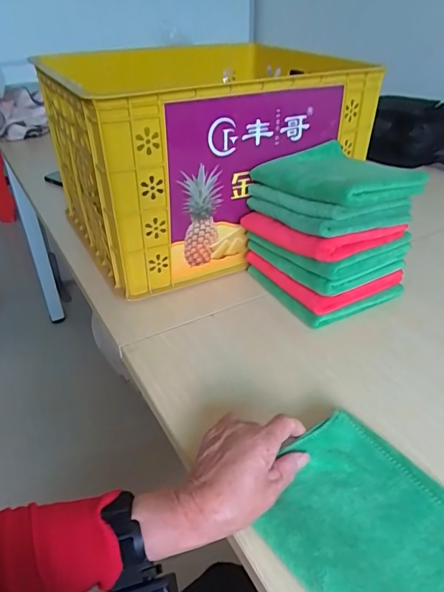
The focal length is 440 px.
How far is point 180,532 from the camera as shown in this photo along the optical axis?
1.091ft

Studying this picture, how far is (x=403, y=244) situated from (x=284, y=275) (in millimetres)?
177

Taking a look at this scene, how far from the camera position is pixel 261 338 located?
582mm

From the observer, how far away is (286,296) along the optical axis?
643mm

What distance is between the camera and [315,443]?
416 mm

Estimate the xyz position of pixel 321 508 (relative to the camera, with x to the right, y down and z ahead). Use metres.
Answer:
(0.085, 0.181, 0.373)

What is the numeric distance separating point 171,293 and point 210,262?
8.1 centimetres

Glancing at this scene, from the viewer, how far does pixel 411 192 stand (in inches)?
23.28

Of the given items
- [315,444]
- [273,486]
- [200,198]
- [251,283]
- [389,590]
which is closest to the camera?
[389,590]

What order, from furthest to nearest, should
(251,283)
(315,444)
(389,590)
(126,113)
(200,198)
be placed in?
(251,283) > (200,198) > (126,113) > (315,444) > (389,590)

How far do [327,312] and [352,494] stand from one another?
0.258m

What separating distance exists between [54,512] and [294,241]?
1.336ft

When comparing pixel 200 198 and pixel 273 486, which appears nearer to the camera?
pixel 273 486

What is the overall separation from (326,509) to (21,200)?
1.688m

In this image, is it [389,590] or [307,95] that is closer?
[389,590]

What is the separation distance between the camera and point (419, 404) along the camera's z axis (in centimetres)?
50.8

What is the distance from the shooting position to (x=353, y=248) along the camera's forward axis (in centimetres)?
56.6

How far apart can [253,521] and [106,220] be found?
42.7cm

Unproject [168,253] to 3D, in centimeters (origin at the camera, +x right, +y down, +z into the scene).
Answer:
(-7.9, -6.2, 64.7)

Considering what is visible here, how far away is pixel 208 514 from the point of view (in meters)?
0.339

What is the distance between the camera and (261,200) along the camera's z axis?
645mm

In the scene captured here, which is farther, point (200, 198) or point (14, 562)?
point (200, 198)

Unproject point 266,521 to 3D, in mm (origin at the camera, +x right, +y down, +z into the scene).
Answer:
(36, 186, 361)
